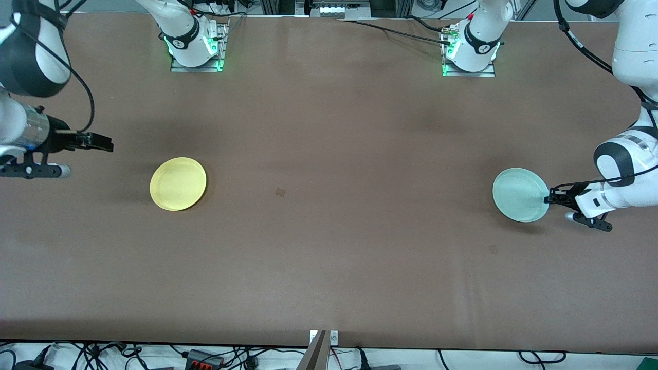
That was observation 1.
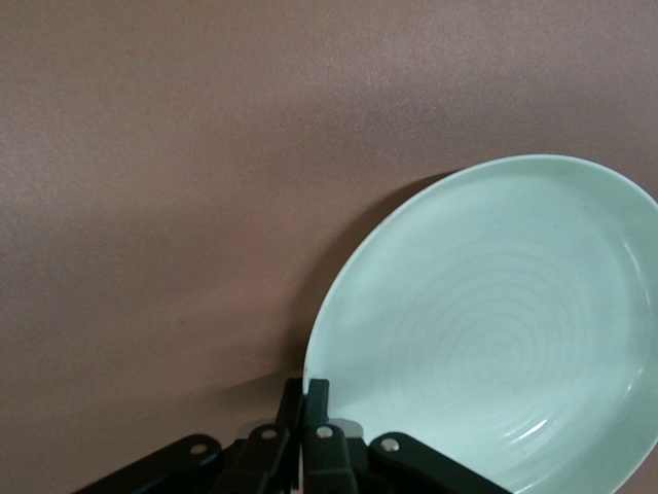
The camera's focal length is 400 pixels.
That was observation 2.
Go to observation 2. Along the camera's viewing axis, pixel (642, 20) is 159 mm out.
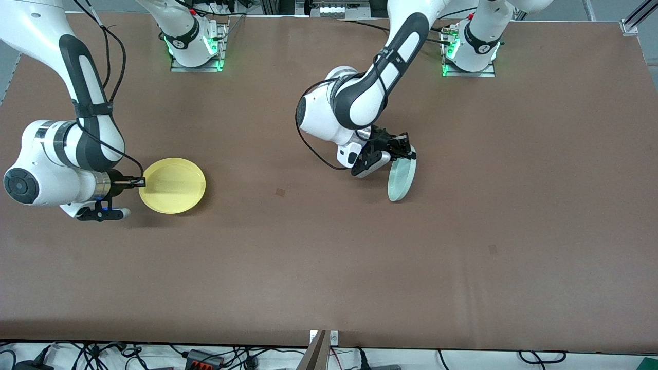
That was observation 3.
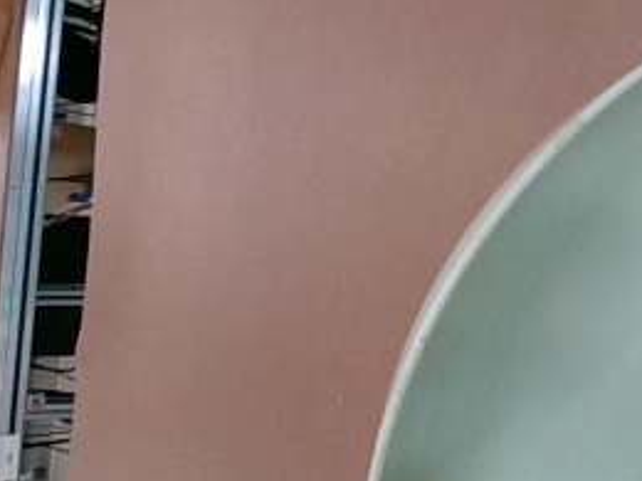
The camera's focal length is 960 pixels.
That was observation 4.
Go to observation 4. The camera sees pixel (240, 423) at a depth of 651 mm.
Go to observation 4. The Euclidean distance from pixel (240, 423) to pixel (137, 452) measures 249 mm.
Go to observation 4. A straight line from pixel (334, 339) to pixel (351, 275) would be 41 mm long.
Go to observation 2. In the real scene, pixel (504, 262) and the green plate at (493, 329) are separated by 30 mm, point to point.
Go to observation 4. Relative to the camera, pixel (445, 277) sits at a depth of 147 mm.
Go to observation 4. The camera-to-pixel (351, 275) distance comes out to 519 mm.
